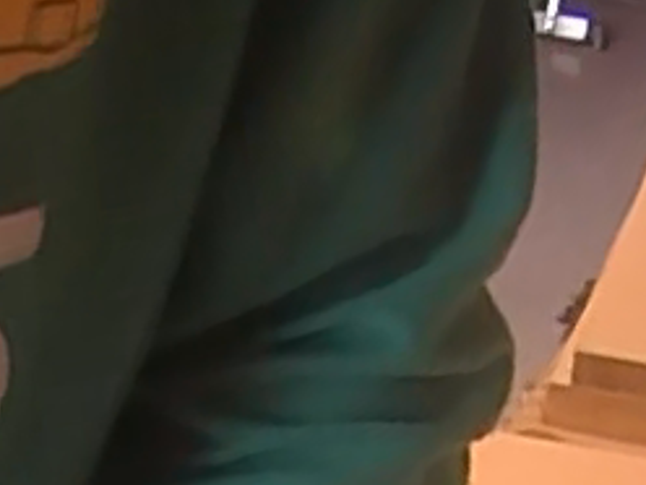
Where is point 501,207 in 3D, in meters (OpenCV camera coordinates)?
(0.039, -0.008, 0.330)

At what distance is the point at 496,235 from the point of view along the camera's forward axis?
12.96 inches

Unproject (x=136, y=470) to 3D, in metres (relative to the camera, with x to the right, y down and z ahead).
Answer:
(-0.039, 0.049, 0.327)

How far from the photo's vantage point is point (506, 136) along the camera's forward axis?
33.4 centimetres

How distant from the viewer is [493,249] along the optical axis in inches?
12.97

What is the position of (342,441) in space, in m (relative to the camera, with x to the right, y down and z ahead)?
(0.004, 0.042, 0.321)

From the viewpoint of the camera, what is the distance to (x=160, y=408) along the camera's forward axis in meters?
0.327

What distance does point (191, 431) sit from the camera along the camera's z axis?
0.326 metres

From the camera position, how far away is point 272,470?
32.2 cm

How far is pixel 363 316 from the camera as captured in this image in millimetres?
324

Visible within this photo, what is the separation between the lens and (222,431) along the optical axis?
1.066 feet

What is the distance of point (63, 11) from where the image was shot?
0.223 m
